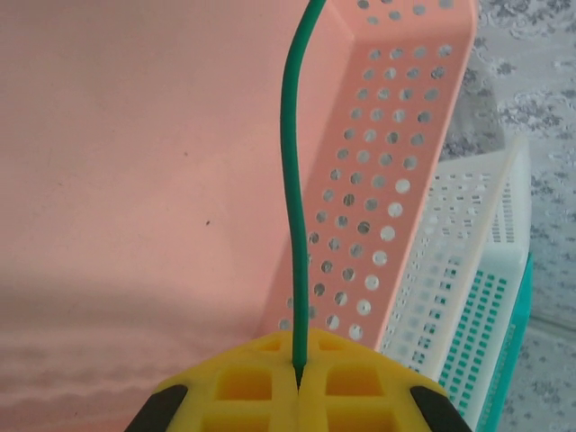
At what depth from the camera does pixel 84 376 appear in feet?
0.511

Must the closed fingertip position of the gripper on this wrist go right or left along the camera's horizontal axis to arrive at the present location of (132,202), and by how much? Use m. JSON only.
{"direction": "left", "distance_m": 0.072}

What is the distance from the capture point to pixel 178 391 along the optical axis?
62mm

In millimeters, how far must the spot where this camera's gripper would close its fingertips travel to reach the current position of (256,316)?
145

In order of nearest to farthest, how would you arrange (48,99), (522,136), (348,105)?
(48,99) → (348,105) → (522,136)

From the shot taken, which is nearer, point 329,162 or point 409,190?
point 409,190

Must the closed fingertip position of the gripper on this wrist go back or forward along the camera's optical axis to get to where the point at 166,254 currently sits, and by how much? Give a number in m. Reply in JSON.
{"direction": "forward", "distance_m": 0.081}

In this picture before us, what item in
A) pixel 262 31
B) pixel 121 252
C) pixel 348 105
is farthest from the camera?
pixel 348 105

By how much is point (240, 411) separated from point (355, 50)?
239 mm

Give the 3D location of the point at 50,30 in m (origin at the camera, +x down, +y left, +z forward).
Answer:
(-0.065, 0.085, 0.122)

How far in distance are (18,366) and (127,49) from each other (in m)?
0.132

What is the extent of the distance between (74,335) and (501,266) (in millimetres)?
468

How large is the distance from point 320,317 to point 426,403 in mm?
159

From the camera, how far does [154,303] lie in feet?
0.573

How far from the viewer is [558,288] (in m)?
0.605

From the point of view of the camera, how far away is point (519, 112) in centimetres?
32.7

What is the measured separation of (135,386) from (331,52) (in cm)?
22.9

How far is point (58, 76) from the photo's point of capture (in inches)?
4.98

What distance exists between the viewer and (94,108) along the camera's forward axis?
138 millimetres

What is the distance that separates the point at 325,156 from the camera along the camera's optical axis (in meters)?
0.242

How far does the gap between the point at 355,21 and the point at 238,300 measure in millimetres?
194

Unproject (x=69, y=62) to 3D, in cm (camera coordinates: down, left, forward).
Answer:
(-5.7, 8.2, 12.8)

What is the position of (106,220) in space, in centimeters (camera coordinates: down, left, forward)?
(0.1, 7.9, 14.9)

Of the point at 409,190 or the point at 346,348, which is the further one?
the point at 409,190

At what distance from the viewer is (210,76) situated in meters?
0.173

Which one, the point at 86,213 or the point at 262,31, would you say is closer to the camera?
the point at 86,213

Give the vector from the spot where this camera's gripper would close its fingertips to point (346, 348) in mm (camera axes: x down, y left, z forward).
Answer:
(-6, -11, -15)
